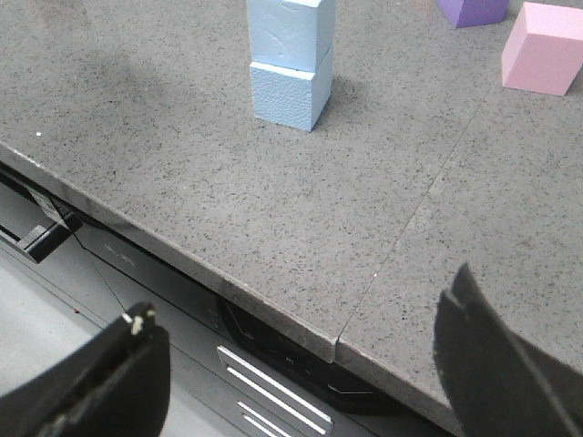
Q1. please estimate depth for pixel (78,22)
(in centimetres) Digits only.
A1. 55.5

Q2. Give me the depth of pixel (218,140). (in centimetres) Digits only.
A2. 42.4

Q3. So how far away from us is pixel (57,29) in this picture? (in centimetres) Digits only.
A3. 54.5

Q4. is pixel (398,30) nearer to camera compared to pixel (46,107)
A4. No

